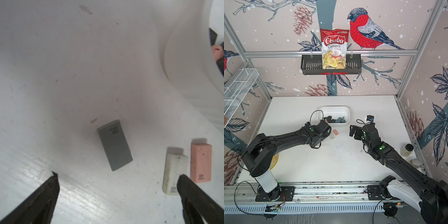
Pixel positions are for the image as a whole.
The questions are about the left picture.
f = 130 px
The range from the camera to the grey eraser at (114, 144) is 12.9 cm.
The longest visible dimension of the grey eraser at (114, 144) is 4.6 cm.
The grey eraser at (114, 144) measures 2.5 cm across.
